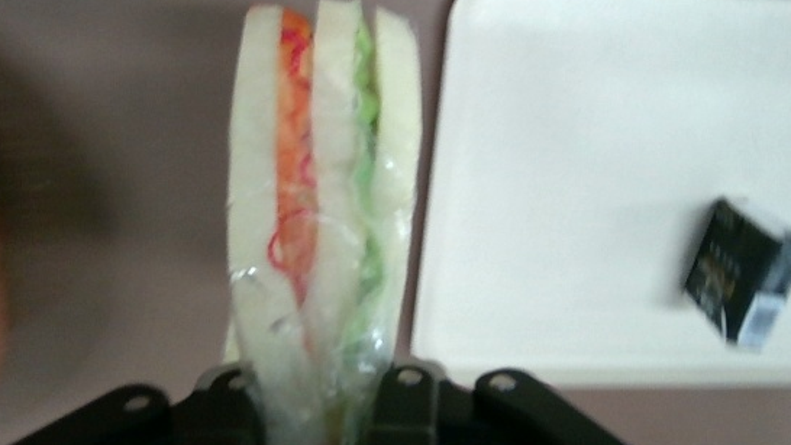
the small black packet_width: 0.060 meters
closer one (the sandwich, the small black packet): the sandwich
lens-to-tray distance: 0.339 meters
